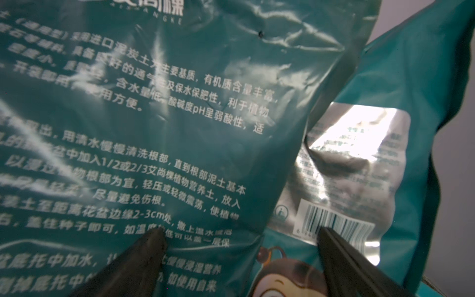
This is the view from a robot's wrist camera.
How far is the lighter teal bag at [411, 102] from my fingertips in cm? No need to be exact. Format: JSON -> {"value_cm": 12}
